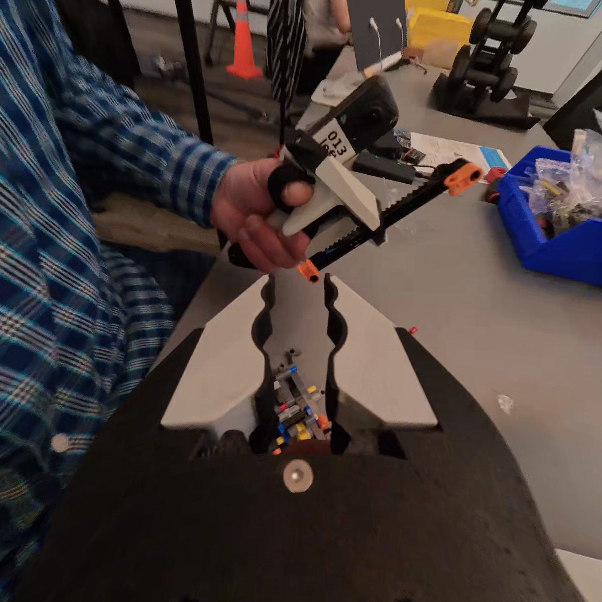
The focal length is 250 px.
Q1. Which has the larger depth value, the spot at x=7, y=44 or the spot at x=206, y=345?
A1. the spot at x=7, y=44

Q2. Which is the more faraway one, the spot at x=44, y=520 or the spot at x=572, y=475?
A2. the spot at x=572, y=475

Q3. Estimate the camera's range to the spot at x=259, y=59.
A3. ~121.8 inches

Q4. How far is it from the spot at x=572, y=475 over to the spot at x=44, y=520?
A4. ~17.4 inches

